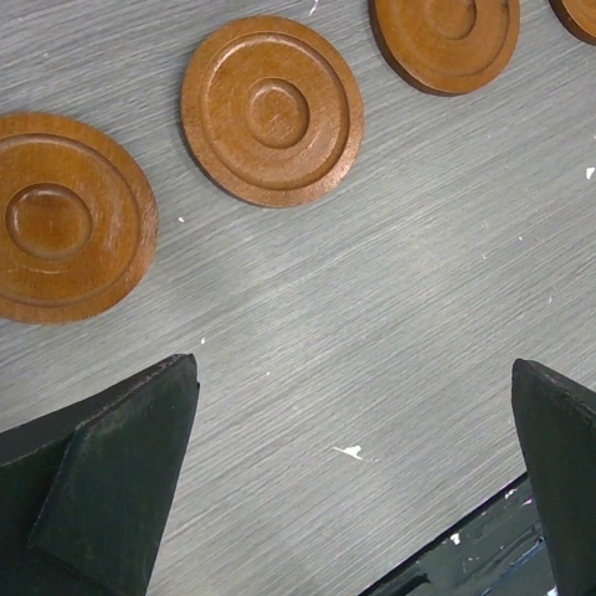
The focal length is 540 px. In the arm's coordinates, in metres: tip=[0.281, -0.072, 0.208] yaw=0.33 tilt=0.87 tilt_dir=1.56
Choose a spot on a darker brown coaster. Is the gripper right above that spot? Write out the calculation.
Darker brown coaster: at (37, 205)
Spot straight below the gripper: (241, 309)
Gap right in the picture ≈ -0.107 m
Gap up in the picture ≈ 0.059 m
Picture right, in the arm's axes = (cos(yaw), sin(yaw)) = (cos(0.33), sin(0.33)) = (0.946, 0.324)
Picture up, in the arm's axes = (-sin(yaw), cos(yaw)) = (-0.324, 0.946)
Move = gap right * picture right + gap up * picture up = -0.107 * (0.946, 0.324) + 0.059 * (-0.324, 0.946) = (-0.120, 0.021) m
New position = tip + move = (0.281, -0.072) + (-0.120, 0.021) = (0.161, -0.051) m
Distance to move = sqrt((-0.120)^2 + 0.021^2) = 0.122 m
Lined up (within 0.02 m)? 0.122 >= 0.02, so no
